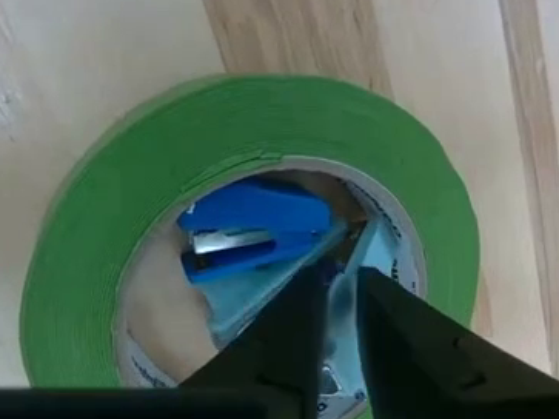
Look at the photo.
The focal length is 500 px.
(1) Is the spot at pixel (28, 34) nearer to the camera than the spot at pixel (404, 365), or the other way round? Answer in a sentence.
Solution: Between the spot at pixel (404, 365) and the spot at pixel (28, 34), the one closer to the camera is the spot at pixel (404, 365).
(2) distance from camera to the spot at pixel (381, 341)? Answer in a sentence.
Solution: The scene depth at the spot at pixel (381, 341) is 0.083 meters.
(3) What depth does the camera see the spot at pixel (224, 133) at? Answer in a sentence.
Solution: The camera sees the spot at pixel (224, 133) at a depth of 0.110 meters.
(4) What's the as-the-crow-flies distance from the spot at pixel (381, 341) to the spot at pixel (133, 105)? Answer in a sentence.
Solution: In the real scene, the spot at pixel (381, 341) and the spot at pixel (133, 105) are separated by 0.083 meters, point to point.
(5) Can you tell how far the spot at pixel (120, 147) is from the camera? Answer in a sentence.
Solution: From the lens, the spot at pixel (120, 147) is about 0.104 meters away.
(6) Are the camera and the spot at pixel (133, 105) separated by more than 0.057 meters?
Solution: Yes
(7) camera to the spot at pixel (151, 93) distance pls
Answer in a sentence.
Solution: The spot at pixel (151, 93) lies at roughly 0.126 meters from the camera.
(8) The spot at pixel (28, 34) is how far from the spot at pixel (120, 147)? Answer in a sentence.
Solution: The Euclidean distance from the spot at pixel (120, 147) to the spot at pixel (28, 34) measures 0.038 meters.
